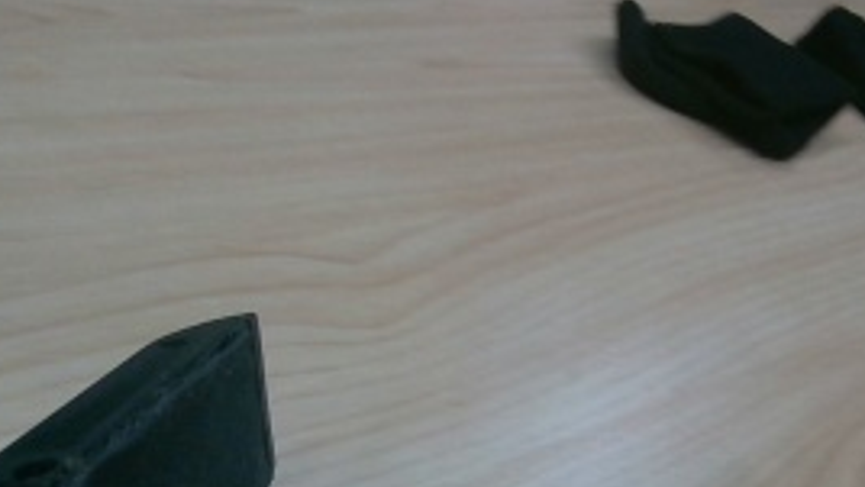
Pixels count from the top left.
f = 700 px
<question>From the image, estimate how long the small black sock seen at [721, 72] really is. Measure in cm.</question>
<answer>10.0cm</answer>
